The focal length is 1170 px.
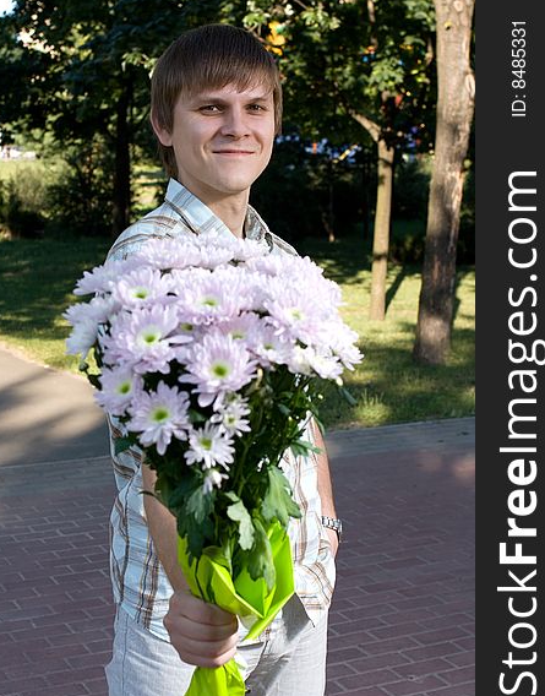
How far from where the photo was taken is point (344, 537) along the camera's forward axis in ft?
21.6

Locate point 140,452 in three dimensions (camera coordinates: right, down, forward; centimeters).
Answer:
(-23, 18, 202)

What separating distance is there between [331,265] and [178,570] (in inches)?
920

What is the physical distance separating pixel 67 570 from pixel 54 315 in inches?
393

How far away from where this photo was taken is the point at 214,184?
2195 millimetres

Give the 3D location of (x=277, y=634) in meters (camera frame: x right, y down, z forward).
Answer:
(0.01, 0.53, 2.16)

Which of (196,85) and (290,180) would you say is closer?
(196,85)

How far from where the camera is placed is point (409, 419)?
9.73 m

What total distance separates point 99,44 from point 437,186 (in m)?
7.01

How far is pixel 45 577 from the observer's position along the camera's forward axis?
19.3 feet

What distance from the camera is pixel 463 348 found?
13452 mm

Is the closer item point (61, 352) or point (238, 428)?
point (238, 428)

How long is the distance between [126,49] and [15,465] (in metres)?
8.89

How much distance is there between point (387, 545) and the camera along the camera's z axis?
6.47 meters

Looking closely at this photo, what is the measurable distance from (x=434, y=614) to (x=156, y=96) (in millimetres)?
3816

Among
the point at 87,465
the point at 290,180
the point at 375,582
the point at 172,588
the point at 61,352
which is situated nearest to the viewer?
the point at 172,588

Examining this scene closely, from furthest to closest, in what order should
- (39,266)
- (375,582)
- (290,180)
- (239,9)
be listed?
(290,180)
(39,266)
(239,9)
(375,582)

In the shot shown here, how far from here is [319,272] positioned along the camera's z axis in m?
1.80

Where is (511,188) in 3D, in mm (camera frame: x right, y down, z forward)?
(1854, -1240, 9084)

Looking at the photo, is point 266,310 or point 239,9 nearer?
point 266,310

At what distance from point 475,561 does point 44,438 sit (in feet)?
12.7

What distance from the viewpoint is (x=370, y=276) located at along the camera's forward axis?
2296 cm

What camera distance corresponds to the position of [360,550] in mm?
6389
